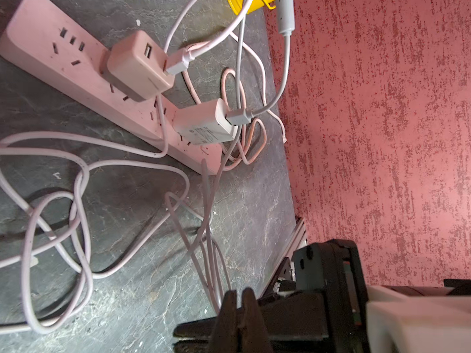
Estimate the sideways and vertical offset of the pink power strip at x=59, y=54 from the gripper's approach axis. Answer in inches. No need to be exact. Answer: left: 5; up: 3
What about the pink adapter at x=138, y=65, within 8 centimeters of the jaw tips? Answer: No.
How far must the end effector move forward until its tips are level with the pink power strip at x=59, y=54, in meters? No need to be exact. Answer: 0.12
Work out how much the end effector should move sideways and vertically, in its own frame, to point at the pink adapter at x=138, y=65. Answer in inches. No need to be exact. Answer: left: 3; up: 3
